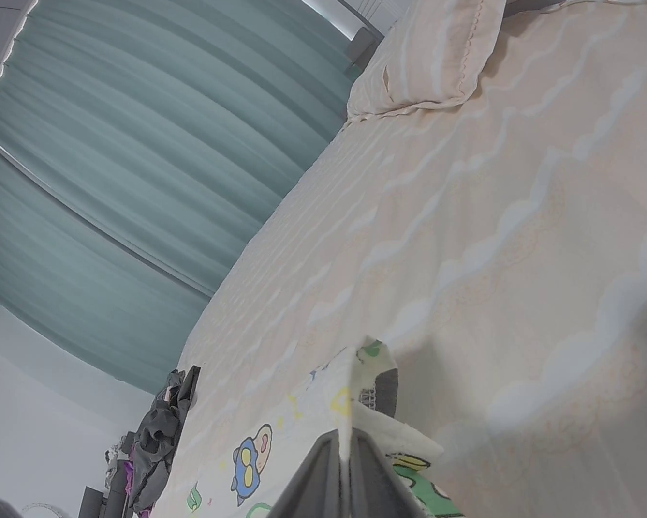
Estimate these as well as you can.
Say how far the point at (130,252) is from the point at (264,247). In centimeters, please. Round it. 131 centimeters.
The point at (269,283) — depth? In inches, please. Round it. 18 inches.
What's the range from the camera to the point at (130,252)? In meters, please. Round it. 1.48 meters.
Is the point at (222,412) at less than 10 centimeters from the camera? No.
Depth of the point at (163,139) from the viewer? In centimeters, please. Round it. 125 centimeters.
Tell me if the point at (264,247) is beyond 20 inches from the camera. Yes.
